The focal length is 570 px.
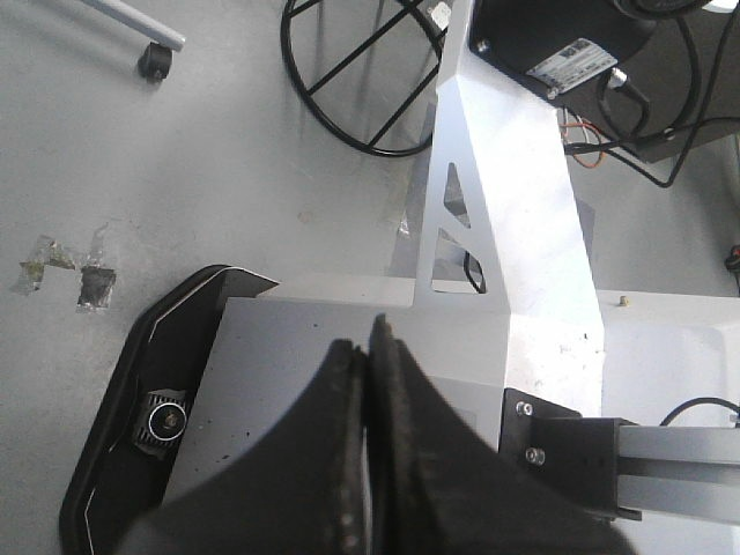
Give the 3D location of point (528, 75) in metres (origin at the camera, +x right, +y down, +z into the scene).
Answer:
(0.120, -0.134, 0.433)

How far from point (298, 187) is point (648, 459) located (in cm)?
97.8

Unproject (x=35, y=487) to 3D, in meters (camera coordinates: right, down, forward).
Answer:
(-0.487, 0.341, 0.827)

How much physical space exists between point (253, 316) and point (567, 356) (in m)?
0.432

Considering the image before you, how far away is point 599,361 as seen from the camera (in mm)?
553

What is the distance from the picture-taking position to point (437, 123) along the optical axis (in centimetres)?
43.5

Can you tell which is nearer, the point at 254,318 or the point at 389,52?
the point at 254,318

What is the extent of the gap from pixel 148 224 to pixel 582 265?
2.480 ft

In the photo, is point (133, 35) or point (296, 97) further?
point (296, 97)

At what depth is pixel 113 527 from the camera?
77.9 centimetres

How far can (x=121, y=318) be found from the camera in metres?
0.939

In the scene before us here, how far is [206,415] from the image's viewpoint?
75.9 cm

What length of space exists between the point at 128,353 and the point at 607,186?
154.0 centimetres

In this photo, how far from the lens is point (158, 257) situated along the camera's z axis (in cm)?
99.5

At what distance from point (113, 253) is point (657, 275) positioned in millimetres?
1673

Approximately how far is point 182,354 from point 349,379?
0.818 m

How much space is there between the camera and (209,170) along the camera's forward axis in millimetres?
1089

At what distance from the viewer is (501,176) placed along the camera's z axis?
0.447 metres

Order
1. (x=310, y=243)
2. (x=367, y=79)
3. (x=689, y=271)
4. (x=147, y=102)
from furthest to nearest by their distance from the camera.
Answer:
1. (x=689, y=271)
2. (x=367, y=79)
3. (x=310, y=243)
4. (x=147, y=102)

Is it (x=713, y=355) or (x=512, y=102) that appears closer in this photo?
(x=512, y=102)

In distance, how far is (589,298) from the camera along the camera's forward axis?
1.772 ft

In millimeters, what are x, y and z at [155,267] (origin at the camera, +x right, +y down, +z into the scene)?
(-373, 27, 987)

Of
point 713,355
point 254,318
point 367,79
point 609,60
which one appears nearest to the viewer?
point 609,60
